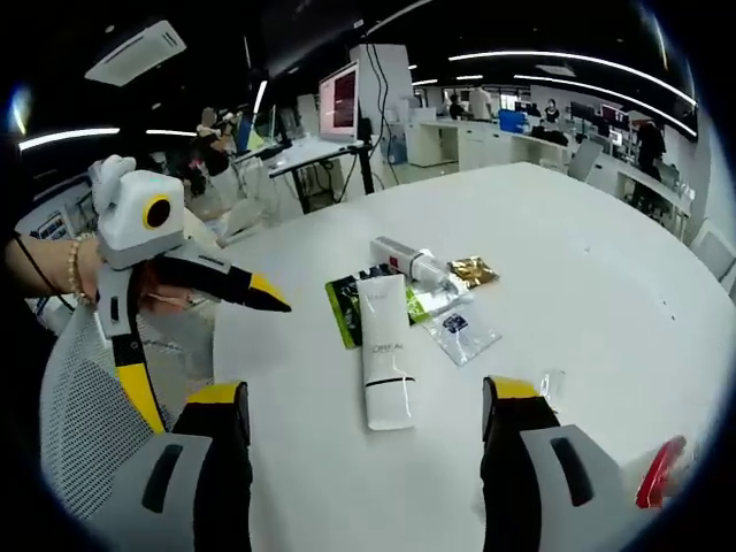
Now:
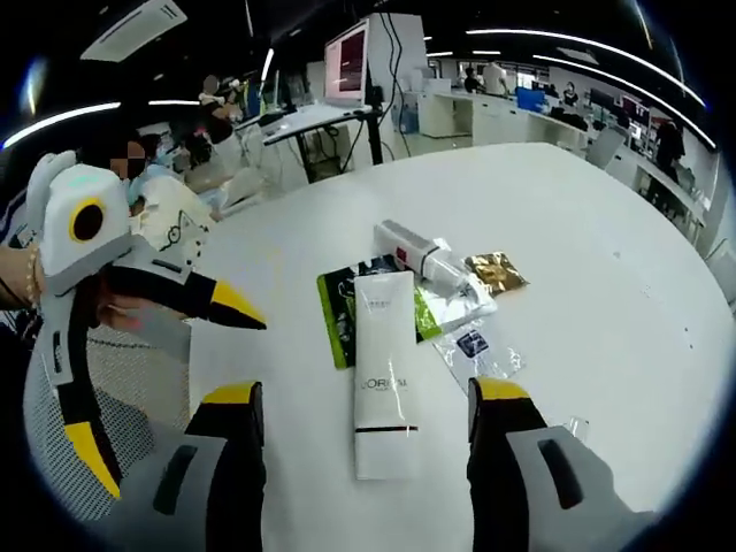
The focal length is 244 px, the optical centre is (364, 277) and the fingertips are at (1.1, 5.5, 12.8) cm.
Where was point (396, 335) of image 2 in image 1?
[393, 319]
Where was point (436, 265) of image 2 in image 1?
[421, 267]
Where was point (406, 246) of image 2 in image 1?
[397, 254]
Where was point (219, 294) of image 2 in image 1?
[255, 282]
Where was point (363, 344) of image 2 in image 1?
[367, 326]
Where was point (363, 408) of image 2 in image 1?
[370, 369]
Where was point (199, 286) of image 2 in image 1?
[238, 277]
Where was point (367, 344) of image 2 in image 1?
[370, 326]
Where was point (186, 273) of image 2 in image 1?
[228, 266]
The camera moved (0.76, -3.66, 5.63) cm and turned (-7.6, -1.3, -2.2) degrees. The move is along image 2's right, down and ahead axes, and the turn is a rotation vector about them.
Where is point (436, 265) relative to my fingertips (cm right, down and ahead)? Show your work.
Same point in image 1: (421, 267)
Lens distortion: small
With the camera's turn undone = (421, 267) rotated by (7.6, 1.3, 2.2) degrees = (429, 236)
Shift in y = 236 - 265 = -29 px
Pixels from centre = 236 - 277 = -41 px
Depth = (focal length * move down - pixels from centre * move ahead) / shift = (244 * (-3.66) - (-41) * 5.63) / (-29) = (-893.04 - (-230.83)) / (-29) = -662.21 / (-29) = 22.8 cm
Right of the camera: about 6.9 cm
Down from the camera: about -1.2 cm
Offset = (right, down, depth) - fingertips = (6.9, -1.2, 22.8) - (1.1, 5.5, 12.8) = (5.8, -6.7, 10.0) cm
If I closed now, would that point be between the fingertips? no
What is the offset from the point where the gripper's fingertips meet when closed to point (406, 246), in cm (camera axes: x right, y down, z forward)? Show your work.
Same point in image 1: (397, 254)
Lens distortion: small
With the camera's turn undone = (397, 254) rotated by (7.6, 1.3, 2.2) degrees = (405, 222)
Shift in y = 222 - 246 = -24 px
Pixels from centre = 222 - 277 = -55 px
Depth = (focal length * move down - pixels from centre * move ahead) / shift = (244 * (-3.66) - (-55) * 5.63) / (-24) = (-893.04 - (-309.65)) / (-24) = -583.39 / (-24) = 24.3 cm
Right of the camera = (x - centre x) * depth / focal length = (406 - 364) * 24.3 / 244 = 4.2 cm
Down from the camera = (y - centre y) * depth / focal length = (246 - 277) * 24.3 / 244 = -3.1 cm
Offset = (right, down, depth) - fingertips = (4.2, -3.1, 24.3) - (1.1, 5.5, 12.8) = (3.1, -8.6, 11.5) cm
If I closed now, would that point be between the fingertips? no
